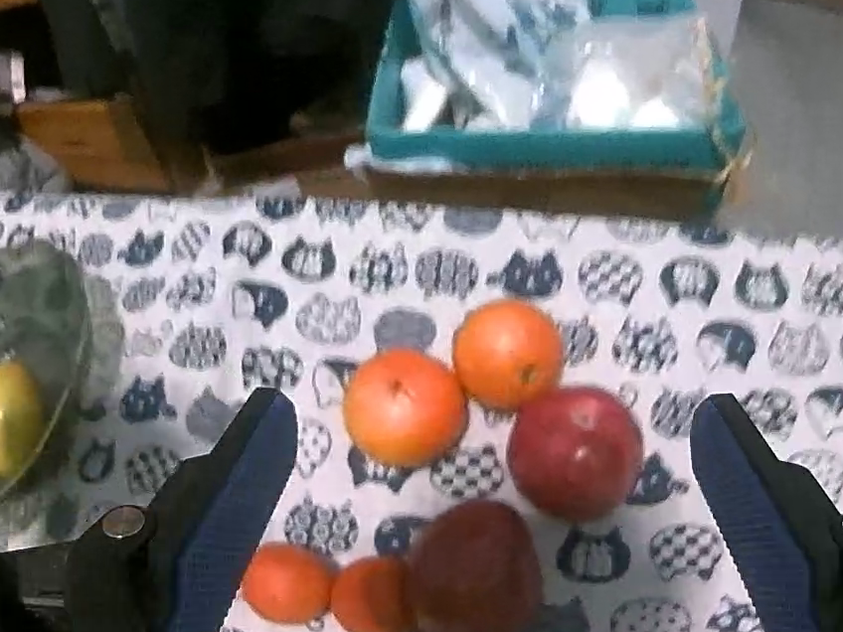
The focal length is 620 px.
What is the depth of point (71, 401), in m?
0.300
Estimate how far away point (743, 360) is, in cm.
36.2
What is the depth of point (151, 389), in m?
0.335
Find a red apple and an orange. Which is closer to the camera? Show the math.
Red apple: at (575, 453), depth ≈ 27.8 cm
Orange: at (508, 351), depth ≈ 31.8 cm
Depths: 27.8 < 31.8
Closer to the camera: red apple
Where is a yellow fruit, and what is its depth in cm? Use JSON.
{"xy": [6, 417], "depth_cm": 28.1}
